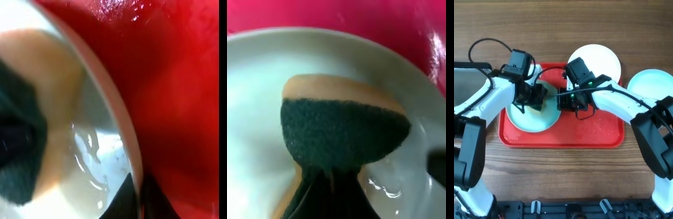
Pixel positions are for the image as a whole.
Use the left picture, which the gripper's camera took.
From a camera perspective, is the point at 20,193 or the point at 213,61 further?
the point at 20,193

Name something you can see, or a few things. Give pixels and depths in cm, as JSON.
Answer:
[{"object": "sponge", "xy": [23, 101], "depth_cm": 9.8}]

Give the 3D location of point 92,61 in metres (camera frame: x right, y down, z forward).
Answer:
(-0.007, -0.022, 0.092)

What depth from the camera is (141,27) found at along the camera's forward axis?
3.02 inches

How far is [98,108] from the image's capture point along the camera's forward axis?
0.097 metres

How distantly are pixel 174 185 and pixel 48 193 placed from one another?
3.75 inches

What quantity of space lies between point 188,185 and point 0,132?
0.286ft

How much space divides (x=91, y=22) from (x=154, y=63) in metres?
0.036

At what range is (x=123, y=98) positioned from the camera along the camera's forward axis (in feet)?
0.299

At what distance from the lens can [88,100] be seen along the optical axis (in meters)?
0.100

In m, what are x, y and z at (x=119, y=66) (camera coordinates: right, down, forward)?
(0.005, -0.019, 0.088)

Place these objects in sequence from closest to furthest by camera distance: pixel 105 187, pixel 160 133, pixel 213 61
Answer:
1. pixel 213 61
2. pixel 160 133
3. pixel 105 187

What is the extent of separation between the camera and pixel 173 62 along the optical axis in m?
0.072

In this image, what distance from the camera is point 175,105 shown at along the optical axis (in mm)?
76

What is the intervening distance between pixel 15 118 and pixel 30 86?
0.065ft

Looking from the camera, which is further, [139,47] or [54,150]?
[54,150]

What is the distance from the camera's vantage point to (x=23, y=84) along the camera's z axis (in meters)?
0.095

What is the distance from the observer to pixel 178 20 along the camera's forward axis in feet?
0.221
